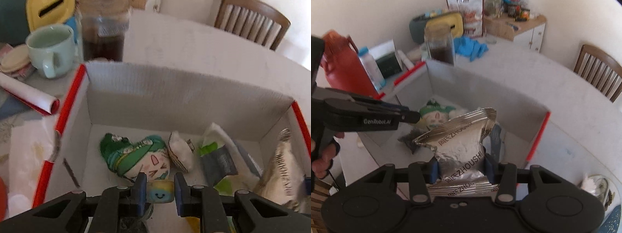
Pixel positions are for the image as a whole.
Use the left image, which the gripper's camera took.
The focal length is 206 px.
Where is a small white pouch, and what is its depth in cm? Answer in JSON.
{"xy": [181, 157], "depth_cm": 24.1}
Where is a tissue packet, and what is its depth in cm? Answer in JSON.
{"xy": [216, 154], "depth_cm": 25.0}
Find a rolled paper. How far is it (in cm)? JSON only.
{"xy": [25, 91], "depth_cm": 27.5}
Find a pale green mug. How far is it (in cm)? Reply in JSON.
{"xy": [52, 47], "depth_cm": 26.6}
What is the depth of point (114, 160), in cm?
22.1
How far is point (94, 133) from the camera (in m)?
0.28
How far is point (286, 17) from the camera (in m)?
0.97
